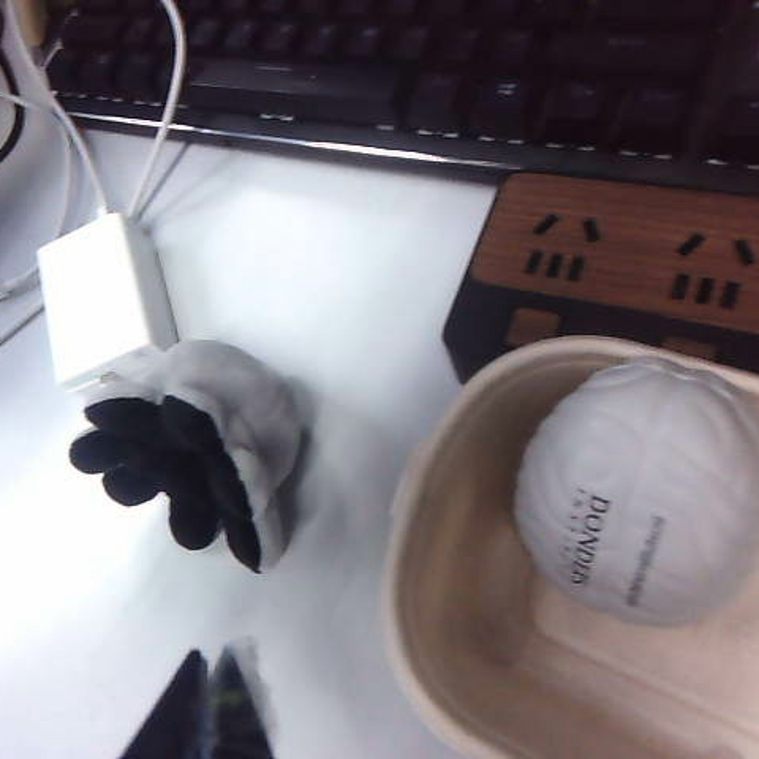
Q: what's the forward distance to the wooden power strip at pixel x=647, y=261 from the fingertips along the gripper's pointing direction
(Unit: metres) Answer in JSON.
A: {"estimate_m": 0.144}
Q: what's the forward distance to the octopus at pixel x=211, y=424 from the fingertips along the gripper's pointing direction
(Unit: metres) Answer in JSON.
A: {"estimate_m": 0.112}
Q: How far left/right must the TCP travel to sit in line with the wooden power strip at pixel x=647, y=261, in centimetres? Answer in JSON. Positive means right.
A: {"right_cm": 11.8}
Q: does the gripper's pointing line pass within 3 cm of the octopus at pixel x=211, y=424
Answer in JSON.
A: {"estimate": false}
